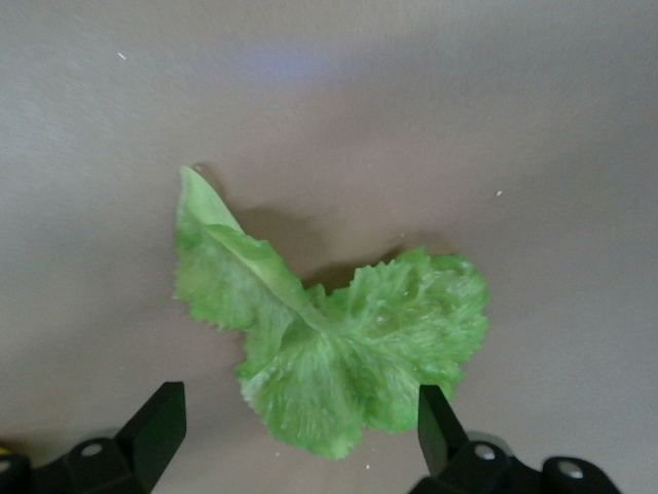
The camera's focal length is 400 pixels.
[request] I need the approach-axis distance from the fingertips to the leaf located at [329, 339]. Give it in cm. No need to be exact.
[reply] Something like 3 cm.
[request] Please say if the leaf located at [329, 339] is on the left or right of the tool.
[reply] Right, no doubt.
